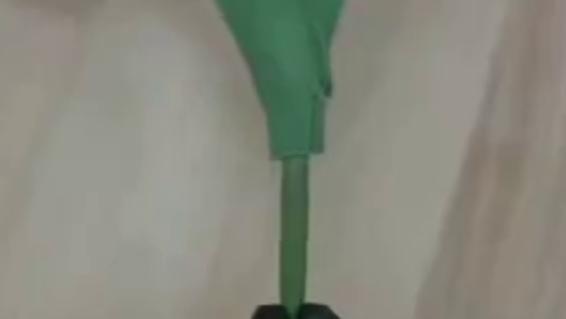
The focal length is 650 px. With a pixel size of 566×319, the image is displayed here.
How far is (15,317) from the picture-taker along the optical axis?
14.0 cm

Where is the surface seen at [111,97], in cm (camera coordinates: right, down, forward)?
(-4.1, -1.5, 15.4)

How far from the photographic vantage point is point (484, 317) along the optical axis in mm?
148

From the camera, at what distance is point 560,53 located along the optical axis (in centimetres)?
16.3

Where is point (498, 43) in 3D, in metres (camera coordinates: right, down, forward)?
(0.050, -0.027, 0.163)

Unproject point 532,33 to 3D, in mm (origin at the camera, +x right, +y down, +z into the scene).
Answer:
(58, -29, 164)

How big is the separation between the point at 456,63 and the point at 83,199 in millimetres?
93

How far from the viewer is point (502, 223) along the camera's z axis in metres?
0.153

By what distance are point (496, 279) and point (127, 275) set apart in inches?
3.29

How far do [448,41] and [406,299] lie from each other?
0.062 meters

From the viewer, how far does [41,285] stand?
0.468ft

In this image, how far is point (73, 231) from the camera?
5.75 inches

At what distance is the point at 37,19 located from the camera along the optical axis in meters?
0.157

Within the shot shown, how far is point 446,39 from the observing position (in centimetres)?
16.2

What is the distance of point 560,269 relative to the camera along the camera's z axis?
152 millimetres

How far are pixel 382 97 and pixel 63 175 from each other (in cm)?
7.7

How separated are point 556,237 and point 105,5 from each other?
0.391 feet

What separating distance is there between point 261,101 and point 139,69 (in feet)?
0.102

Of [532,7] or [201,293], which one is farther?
[532,7]
